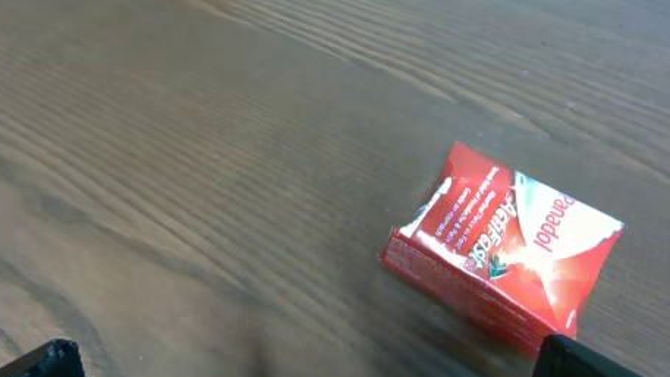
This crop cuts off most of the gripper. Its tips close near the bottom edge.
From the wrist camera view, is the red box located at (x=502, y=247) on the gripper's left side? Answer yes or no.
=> No
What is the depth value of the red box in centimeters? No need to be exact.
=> Its depth is about 20 cm.
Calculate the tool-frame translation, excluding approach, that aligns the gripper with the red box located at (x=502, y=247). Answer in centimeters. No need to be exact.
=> The gripper should go 9 cm right and 4 cm down.
